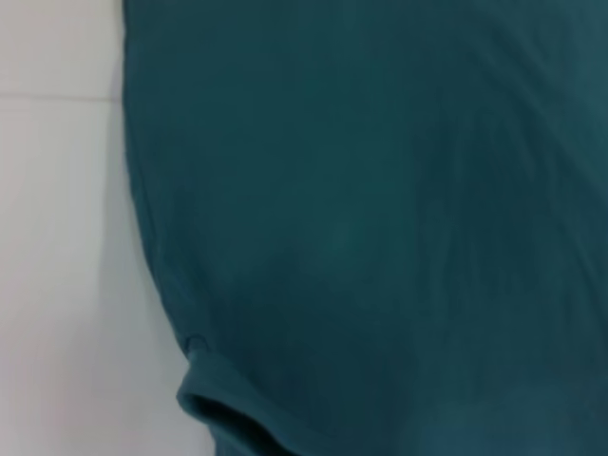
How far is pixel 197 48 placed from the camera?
1.168 feet

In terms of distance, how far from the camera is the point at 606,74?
43.7 cm

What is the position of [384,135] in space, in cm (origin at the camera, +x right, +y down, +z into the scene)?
(5.5, -6.1, 36.7)

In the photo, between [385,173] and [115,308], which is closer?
[115,308]

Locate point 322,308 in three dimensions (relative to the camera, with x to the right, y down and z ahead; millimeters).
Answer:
(14, 41, 312)

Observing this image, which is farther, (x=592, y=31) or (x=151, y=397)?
(x=592, y=31)

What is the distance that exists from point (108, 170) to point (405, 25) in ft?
0.75

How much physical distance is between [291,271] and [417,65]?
0.587 ft

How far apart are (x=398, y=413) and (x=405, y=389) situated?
13mm

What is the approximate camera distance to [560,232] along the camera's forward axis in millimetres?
370

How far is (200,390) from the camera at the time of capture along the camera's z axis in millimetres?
265

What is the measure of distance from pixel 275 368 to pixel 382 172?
0.455 ft

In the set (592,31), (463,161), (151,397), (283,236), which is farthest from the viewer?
(592,31)

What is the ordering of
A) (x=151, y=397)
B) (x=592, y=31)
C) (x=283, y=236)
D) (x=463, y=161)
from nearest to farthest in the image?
(x=151, y=397), (x=283, y=236), (x=463, y=161), (x=592, y=31)

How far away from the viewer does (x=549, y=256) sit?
36.2cm

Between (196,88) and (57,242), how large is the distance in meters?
0.12

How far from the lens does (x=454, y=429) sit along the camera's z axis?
0.31 meters

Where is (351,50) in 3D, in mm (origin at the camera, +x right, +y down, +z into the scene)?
(36, -121, 386)

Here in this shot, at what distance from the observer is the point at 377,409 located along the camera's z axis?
299mm

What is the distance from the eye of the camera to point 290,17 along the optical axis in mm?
384

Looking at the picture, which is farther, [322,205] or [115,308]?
[322,205]

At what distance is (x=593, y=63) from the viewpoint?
43.9 centimetres
